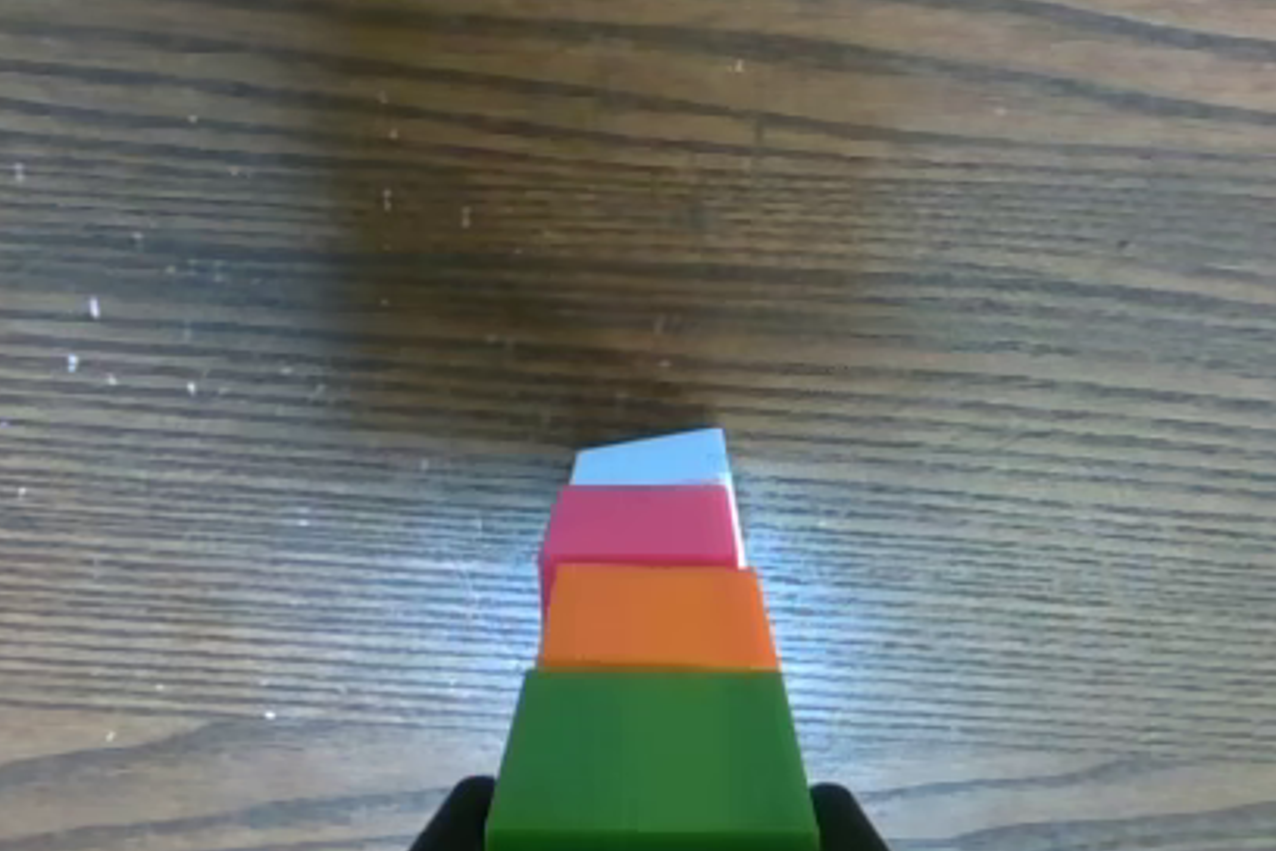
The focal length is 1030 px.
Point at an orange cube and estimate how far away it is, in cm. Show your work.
Location: (658, 617)
Edge pixels: (549, 615), (768, 619)
Apparent size = √((768 - 549)² + (619 - 615)²) = 219 px
True size ≈ 2.4 cm
Distance from the camera = focal length × true size / apparent size = 1030 × 2.4 / 219 = 11.3 cm
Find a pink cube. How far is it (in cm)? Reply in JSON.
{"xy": [648, 530], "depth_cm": 13.8}
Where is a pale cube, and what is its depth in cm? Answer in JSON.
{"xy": [658, 464], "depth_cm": 16.7}
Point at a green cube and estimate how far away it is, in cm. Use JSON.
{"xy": [652, 783], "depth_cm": 8.7}
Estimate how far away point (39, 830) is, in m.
0.21
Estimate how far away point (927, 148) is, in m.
0.16
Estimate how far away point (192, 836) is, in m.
0.21
